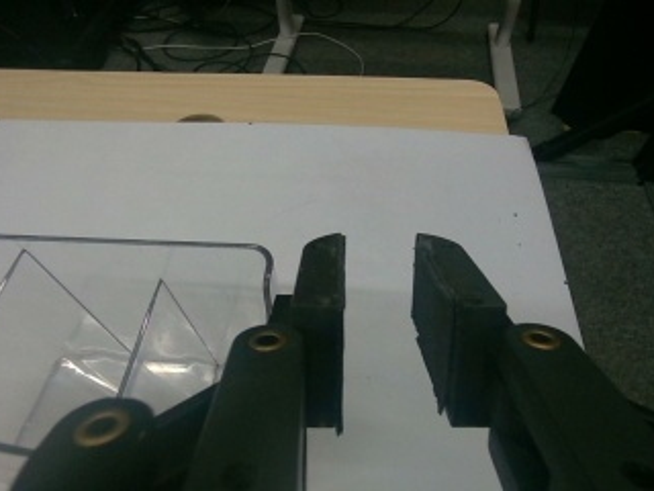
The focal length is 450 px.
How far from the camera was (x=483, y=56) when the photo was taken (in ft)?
4.90

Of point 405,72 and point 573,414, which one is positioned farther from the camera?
point 405,72

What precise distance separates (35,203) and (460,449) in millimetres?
293

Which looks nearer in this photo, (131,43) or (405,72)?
(405,72)

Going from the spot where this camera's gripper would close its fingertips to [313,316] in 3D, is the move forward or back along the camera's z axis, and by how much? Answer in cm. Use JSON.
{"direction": "back", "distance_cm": 3.7}

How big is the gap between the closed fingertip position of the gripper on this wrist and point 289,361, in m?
0.05

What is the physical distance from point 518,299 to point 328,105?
0.744 ft

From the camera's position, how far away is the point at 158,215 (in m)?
0.28

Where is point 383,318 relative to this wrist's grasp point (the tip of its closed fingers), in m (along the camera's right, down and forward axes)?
(0.017, 0.032, 0.120)

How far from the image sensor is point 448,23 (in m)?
1.62

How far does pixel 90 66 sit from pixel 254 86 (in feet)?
4.51

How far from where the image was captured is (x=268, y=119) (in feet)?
1.21

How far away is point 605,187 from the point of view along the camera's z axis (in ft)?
3.87

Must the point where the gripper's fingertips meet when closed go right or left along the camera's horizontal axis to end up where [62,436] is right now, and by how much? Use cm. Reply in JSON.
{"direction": "left", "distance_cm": 4.5}

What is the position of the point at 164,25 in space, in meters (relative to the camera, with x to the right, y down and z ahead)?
(-0.608, -0.823, 1.672)

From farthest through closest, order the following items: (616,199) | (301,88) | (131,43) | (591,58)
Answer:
(131,43) > (616,199) > (591,58) > (301,88)

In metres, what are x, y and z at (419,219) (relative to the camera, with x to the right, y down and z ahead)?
(0.057, -0.016, 0.269)

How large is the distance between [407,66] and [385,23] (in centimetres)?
28.8

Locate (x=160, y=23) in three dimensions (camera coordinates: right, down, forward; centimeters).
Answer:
(-62.8, -83.8, 168.6)

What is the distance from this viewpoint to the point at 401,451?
0.19 meters

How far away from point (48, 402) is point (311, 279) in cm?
19.8

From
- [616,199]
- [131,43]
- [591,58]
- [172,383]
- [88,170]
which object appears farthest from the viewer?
[131,43]

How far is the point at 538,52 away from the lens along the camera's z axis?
1526 mm

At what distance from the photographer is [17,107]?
39.1 cm

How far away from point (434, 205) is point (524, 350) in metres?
0.22

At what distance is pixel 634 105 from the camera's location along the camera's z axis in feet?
3.47

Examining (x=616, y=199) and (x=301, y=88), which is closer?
(x=301, y=88)
